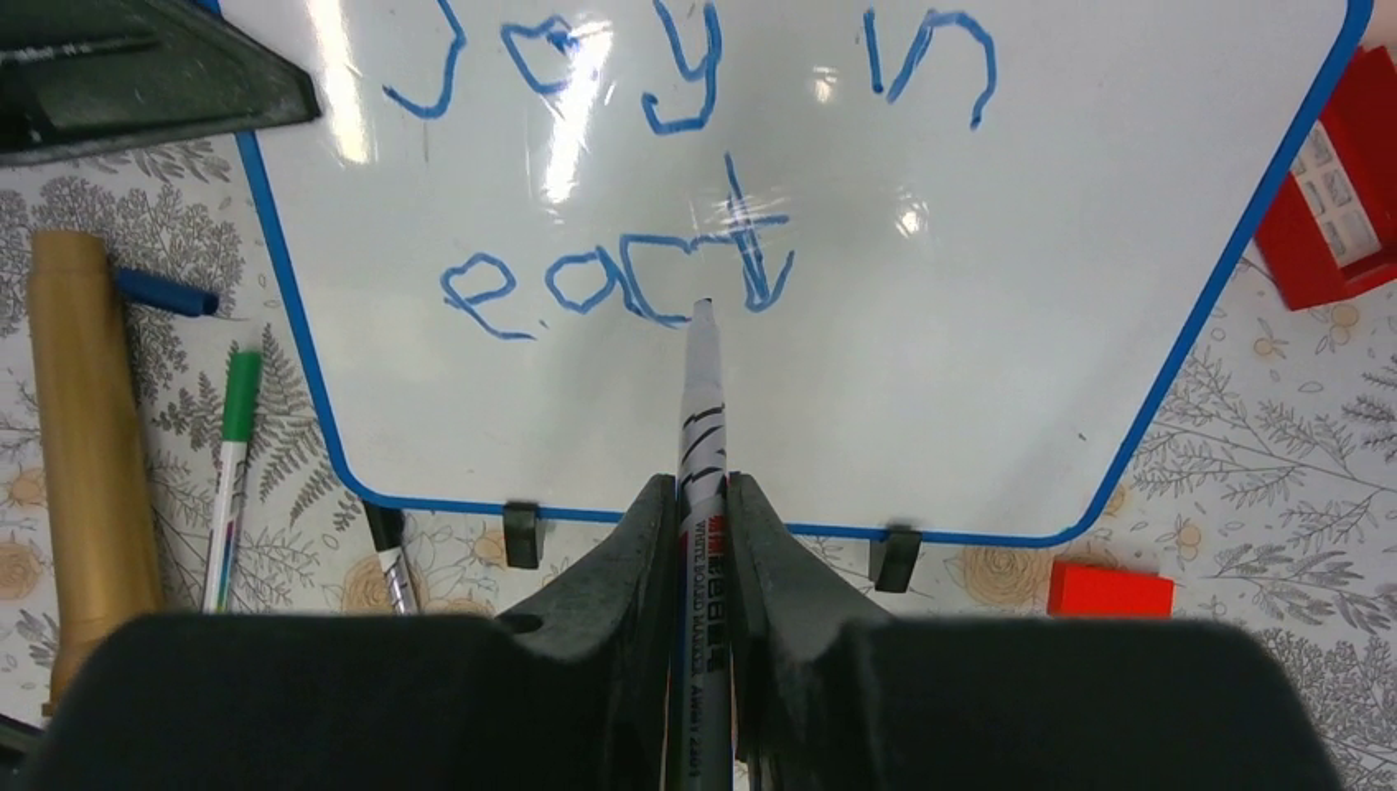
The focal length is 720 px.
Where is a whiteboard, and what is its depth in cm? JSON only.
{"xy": [953, 193], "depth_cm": 19.8}
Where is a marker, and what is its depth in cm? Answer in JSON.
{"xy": [244, 366], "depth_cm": 32.7}
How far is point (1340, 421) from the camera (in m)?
0.336
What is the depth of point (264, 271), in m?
0.337
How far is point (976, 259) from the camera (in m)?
0.211
